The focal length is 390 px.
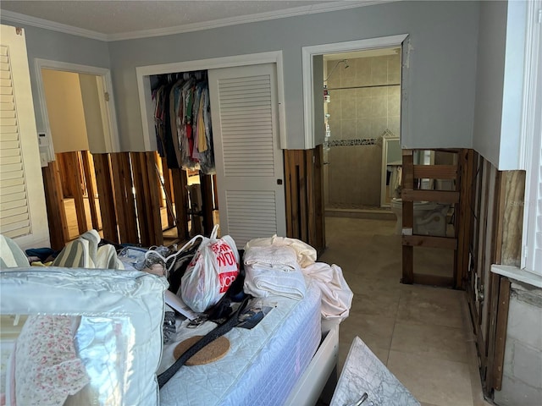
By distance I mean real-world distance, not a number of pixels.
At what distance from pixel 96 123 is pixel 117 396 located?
395cm

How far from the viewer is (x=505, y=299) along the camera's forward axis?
5.87 feet

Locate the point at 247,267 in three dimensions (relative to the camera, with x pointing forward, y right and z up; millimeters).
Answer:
(1742, -103, -287)

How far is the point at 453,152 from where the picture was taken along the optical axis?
123 inches

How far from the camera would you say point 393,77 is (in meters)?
5.47

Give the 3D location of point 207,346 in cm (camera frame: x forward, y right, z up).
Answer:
(129, -21, -47)

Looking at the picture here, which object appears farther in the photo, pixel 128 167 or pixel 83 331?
pixel 128 167

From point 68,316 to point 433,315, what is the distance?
8.54 feet

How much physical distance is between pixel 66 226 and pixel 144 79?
2.09 m

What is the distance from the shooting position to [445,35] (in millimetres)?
2914

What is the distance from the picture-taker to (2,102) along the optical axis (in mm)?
2072

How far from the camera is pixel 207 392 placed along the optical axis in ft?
3.57

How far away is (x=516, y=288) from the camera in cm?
175

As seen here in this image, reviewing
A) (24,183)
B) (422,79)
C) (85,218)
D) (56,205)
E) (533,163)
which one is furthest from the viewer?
(85,218)

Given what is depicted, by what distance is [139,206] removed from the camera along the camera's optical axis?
438cm

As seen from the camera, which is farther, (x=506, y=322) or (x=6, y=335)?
(x=506, y=322)

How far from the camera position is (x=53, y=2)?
285 centimetres

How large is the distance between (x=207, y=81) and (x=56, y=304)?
3572 millimetres

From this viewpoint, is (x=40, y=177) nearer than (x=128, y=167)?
Yes

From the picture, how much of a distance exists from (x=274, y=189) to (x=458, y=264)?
1716mm

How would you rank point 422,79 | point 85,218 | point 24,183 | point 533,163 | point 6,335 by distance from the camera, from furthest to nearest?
point 85,218, point 422,79, point 24,183, point 533,163, point 6,335

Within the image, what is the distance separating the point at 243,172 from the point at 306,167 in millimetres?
646

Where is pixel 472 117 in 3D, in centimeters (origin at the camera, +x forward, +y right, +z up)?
(294, 151, 64)
